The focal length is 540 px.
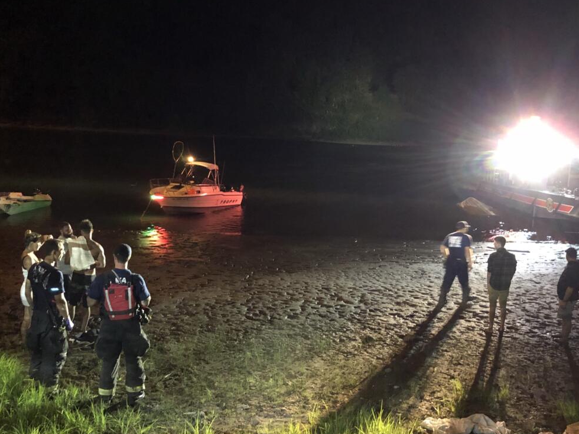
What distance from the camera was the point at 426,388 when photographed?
6027 millimetres

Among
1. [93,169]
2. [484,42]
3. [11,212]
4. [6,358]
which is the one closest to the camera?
[6,358]

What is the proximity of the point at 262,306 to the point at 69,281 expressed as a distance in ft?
10.8

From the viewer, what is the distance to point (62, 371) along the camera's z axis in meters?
6.34

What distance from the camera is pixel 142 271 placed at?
12.1m

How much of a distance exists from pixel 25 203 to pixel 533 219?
21.3 m

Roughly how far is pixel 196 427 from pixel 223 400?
0.63m

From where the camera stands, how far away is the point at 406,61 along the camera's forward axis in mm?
76358

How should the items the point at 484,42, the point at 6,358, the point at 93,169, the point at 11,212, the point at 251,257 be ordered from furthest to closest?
the point at 484,42 > the point at 93,169 > the point at 11,212 > the point at 251,257 > the point at 6,358

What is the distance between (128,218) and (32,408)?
1833 centimetres

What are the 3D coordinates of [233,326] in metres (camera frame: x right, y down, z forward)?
(-0.85, 1.65, 8.18)

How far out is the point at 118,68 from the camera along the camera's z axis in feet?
245

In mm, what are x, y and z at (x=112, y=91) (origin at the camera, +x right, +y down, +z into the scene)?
(-23122, -16387, 71625)

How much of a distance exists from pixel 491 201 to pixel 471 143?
4654 centimetres

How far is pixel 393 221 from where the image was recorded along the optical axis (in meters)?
24.3

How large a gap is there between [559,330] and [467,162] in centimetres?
6099

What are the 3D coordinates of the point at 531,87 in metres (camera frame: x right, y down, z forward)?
(32.32, -17.29, 71.61)

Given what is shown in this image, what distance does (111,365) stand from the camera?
530cm

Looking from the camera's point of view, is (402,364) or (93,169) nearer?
(402,364)

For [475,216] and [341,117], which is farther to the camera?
[341,117]

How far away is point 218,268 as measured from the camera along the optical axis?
12.6 m

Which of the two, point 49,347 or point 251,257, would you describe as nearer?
point 49,347

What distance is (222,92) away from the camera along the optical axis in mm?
76502
